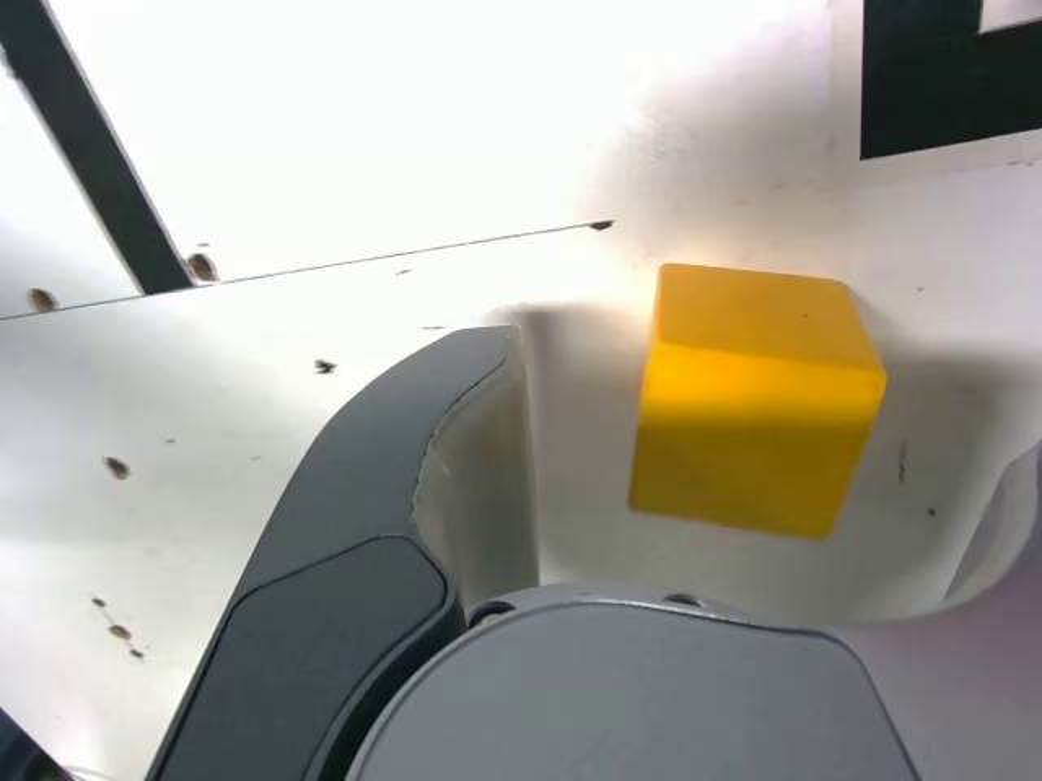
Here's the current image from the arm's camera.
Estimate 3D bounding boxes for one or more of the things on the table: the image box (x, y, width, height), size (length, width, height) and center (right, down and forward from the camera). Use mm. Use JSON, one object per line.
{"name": "yellow cube", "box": [630, 265, 256, 274], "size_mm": [38, 37, 42], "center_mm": [45, -1, 132]}

